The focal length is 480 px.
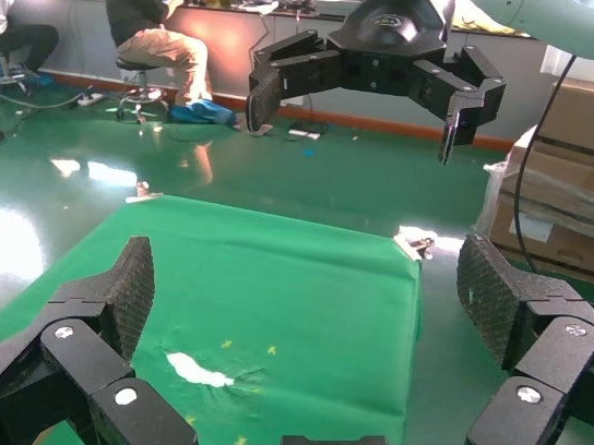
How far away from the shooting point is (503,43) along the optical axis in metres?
2.592

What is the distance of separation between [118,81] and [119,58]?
2.399ft

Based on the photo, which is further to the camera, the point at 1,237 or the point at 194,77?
the point at 194,77

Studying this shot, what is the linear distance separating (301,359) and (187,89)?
9.740 feet

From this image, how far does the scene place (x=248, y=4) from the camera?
127.53 inches

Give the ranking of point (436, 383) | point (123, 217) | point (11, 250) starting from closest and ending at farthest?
point (123, 217), point (436, 383), point (11, 250)

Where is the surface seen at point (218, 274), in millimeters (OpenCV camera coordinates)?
(-129, 85, 778)

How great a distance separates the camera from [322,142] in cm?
314.3

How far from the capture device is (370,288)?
30.31 inches

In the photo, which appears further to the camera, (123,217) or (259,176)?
(259,176)

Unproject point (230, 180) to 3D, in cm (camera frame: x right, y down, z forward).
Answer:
(-37.5, -23.7, 267.1)

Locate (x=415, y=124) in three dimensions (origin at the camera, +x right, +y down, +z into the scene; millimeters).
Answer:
(792, -657, 3230)

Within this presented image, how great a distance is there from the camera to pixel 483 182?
2724 millimetres

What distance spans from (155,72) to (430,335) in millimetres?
2905

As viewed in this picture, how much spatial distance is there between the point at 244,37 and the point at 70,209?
5.698 ft

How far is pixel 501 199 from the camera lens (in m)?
1.928

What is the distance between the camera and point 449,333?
70.50 inches

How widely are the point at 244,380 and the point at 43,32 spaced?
13.570ft

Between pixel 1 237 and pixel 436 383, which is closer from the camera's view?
pixel 436 383

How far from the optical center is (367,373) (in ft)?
2.075

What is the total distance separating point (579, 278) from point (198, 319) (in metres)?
1.841

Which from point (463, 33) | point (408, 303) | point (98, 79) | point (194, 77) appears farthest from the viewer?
point (98, 79)

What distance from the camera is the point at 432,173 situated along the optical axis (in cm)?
280.8
